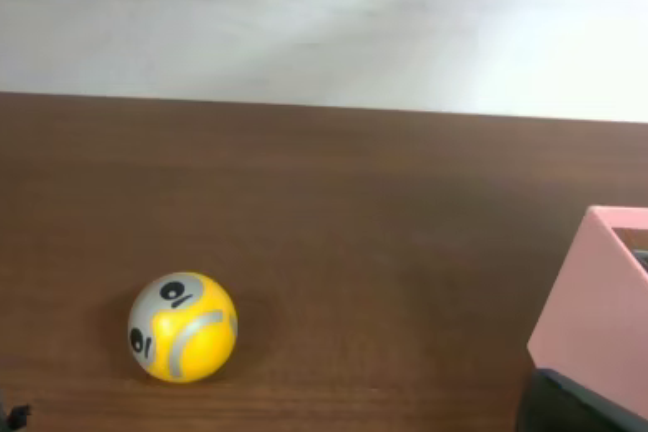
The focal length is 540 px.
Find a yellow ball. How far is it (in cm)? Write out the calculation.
Position in the image: (183, 316)
Endpoints: (128, 327), (236, 327)
Span in pixels = 236 - 128 = 108 px
Physical span ≈ 5.7 cm
Depth = focal length · physical span / span in pixels = 540 · 5.7 / 108 = 28.5 cm
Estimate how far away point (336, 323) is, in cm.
33.9
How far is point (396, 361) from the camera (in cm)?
31.5
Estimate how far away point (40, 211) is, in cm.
43.1
